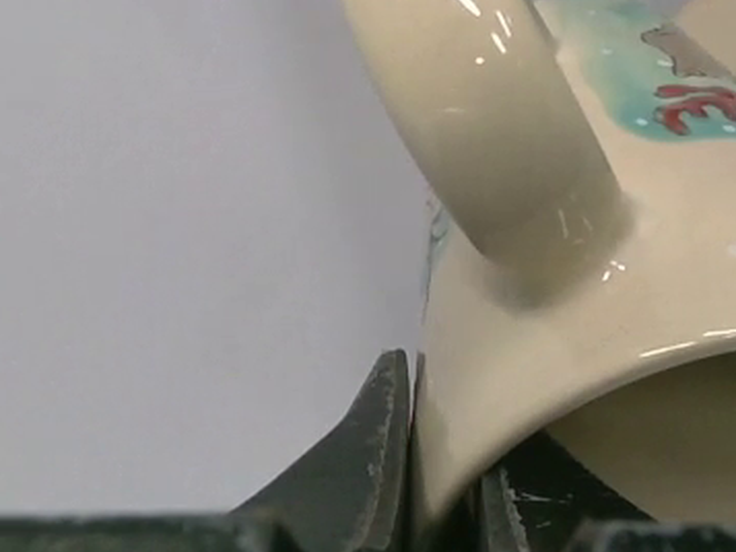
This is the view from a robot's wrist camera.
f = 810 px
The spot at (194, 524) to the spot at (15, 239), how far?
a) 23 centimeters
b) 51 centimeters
b
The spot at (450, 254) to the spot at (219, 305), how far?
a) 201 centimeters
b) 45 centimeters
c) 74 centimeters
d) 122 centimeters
b
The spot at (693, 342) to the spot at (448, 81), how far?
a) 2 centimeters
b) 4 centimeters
b
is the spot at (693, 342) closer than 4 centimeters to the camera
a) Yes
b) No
b
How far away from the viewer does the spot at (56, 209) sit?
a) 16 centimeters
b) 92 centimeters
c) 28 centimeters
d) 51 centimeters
d
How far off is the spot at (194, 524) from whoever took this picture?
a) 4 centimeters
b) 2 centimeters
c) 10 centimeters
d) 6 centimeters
a
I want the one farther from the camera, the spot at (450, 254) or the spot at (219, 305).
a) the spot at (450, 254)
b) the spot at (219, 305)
b
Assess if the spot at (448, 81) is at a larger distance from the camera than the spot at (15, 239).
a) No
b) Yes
a
